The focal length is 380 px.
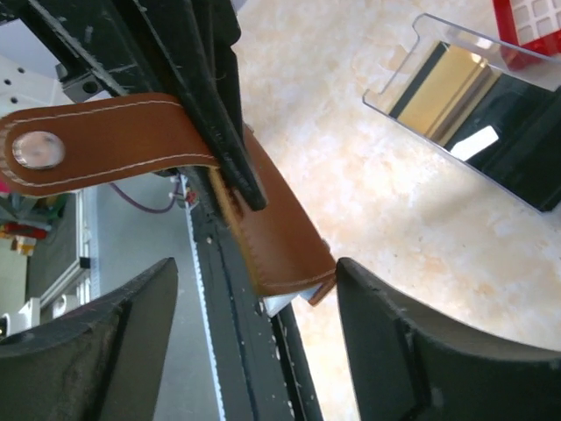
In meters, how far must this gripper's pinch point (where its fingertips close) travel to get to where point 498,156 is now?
0.265

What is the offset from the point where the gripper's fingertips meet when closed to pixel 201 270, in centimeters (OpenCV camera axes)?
(-11.6, 7.3, 44.4)

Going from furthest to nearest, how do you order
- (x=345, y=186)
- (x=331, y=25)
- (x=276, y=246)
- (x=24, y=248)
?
(x=24, y=248), (x=331, y=25), (x=345, y=186), (x=276, y=246)

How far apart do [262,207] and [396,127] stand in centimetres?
33.4

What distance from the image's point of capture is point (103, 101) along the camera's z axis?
96mm

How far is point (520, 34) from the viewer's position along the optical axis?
35.0 cm

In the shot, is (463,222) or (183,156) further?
(463,222)

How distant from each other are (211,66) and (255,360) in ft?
1.407

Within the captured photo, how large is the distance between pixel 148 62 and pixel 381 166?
351mm

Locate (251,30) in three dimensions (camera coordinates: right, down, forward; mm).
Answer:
(-50, -304, 637)

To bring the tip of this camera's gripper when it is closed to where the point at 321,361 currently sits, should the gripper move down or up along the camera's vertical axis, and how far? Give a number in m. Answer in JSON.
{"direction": "down", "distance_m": 0.149}

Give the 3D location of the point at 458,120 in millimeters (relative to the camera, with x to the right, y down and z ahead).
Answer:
(170, -86, 368)

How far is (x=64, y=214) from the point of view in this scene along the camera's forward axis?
3.341m

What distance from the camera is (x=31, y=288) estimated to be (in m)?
3.581

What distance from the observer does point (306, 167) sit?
496mm

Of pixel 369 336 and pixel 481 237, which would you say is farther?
pixel 481 237

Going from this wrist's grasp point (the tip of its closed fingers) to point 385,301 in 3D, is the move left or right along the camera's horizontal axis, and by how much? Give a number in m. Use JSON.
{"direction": "right", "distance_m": 0.037}

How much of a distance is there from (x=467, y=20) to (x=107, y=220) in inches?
31.21

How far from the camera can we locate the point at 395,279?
386 millimetres

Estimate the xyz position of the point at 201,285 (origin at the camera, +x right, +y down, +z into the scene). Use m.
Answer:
(-0.124, 0.117, 0.586)

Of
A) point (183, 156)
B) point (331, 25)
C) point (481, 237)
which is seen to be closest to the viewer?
point (183, 156)

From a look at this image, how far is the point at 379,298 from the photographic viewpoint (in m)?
0.104

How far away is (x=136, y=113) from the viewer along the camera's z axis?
3.93 inches

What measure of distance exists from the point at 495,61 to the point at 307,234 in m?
0.322

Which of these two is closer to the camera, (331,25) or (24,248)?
(331,25)

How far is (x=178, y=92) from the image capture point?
0.355 feet

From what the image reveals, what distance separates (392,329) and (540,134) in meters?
0.288
